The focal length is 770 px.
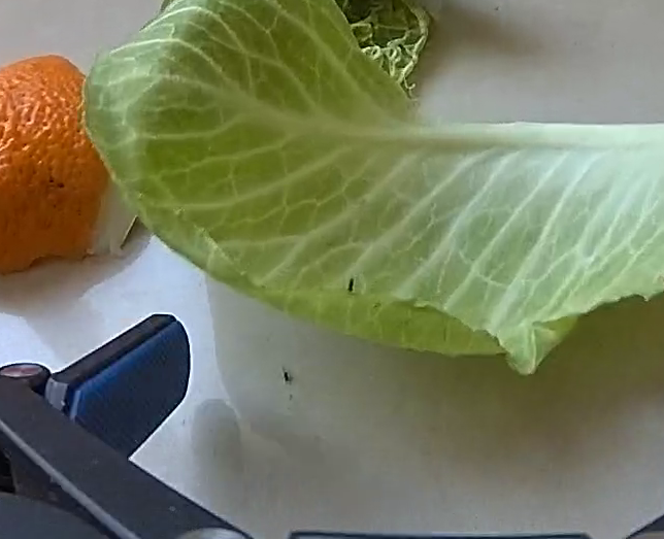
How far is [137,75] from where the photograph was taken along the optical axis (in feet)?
0.495

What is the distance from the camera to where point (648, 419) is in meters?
0.151

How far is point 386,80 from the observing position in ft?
0.638

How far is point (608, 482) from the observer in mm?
145

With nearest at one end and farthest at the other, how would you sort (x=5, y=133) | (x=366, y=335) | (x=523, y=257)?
1. (x=366, y=335)
2. (x=523, y=257)
3. (x=5, y=133)

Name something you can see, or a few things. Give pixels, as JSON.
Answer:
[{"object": "cabbage leaf", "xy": [425, 186]}]

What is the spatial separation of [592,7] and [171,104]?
0.151 m

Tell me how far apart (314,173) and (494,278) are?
0.044 meters

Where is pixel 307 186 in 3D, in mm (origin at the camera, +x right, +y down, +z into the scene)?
(-5, -17, 161)

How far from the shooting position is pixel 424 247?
15.8 cm

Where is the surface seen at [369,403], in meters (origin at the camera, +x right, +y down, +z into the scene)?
(0.008, 0.029, 0.164)

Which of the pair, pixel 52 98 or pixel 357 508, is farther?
pixel 52 98

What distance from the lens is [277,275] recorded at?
0.440 ft

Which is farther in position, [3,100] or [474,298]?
[3,100]

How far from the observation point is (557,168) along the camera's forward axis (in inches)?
7.04

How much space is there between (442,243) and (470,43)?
0.093 m

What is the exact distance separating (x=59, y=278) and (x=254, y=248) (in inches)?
3.15

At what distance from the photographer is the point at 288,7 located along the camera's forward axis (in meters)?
0.173
